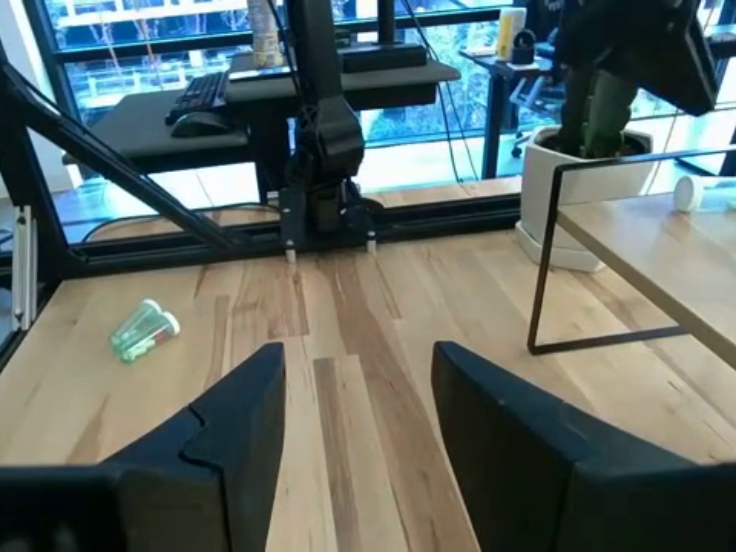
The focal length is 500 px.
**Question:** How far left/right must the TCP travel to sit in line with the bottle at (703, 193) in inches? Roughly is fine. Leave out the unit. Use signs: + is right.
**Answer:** +11

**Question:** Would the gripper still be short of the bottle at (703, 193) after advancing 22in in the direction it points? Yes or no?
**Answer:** No

